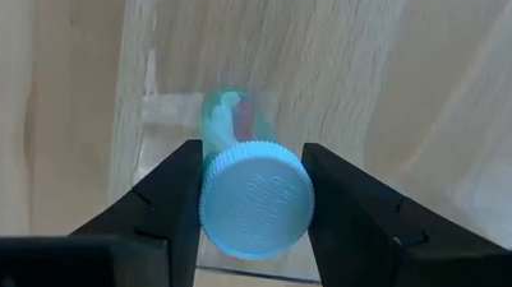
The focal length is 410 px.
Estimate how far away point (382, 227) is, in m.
0.062
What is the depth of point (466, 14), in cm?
14.4
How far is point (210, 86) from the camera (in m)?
0.150
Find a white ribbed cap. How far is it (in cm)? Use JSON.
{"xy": [257, 203], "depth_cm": 9.3}
